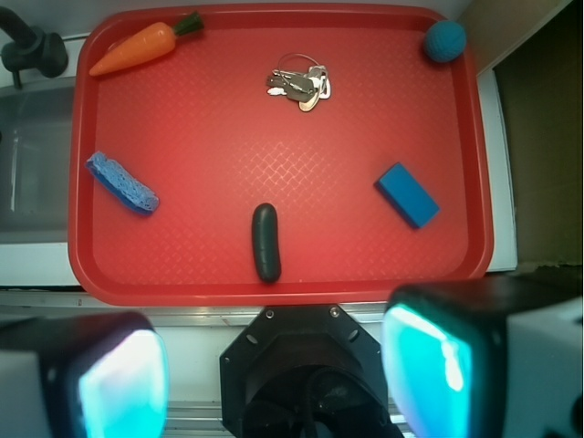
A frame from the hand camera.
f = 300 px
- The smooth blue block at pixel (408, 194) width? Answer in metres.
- approximately 0.034 metres
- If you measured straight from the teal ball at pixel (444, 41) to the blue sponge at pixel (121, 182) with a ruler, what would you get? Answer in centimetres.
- approximately 34.5 centimetres
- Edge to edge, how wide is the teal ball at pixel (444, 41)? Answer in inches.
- approximately 1.6 inches
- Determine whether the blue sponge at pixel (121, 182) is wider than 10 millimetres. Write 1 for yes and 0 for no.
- 1
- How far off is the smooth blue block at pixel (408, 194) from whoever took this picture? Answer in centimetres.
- approximately 28.8 centimetres
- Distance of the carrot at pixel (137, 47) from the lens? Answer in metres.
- approximately 0.286 metres
